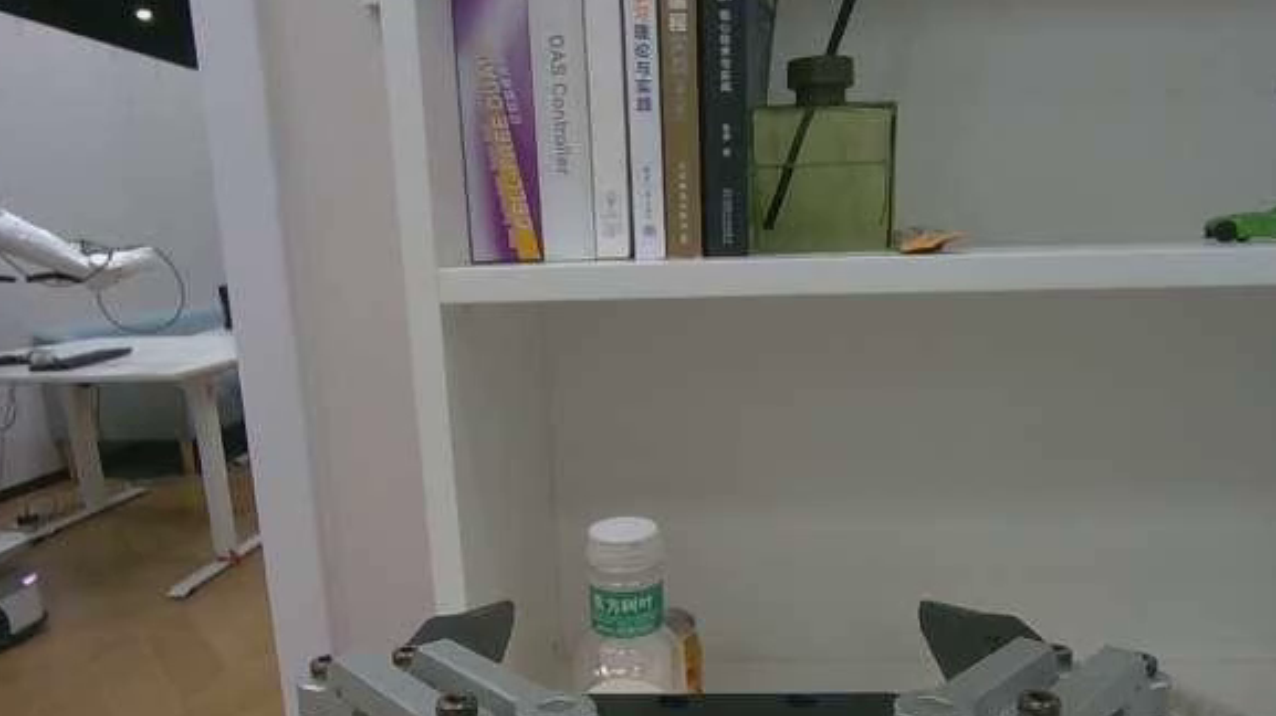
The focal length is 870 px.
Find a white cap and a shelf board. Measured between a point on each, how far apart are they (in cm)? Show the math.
White cap: at (622, 544), depth: about 46.4 cm
Shelf board: at (1197, 264), depth: about 42.4 cm
Offset across the image: about 31.8 cm
Depth offset = 46.4 - 42.4 = 4.0 cm
Total distance = sqrt(offset across the image^2 + depth offset^2) = sqrt(31.8^2 + 4.0^2) = 32.1 cm
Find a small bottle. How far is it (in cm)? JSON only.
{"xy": [825, 197], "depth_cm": 54.0}
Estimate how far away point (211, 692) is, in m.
2.200
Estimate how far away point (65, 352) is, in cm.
321.4
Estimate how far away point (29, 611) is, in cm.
253.4
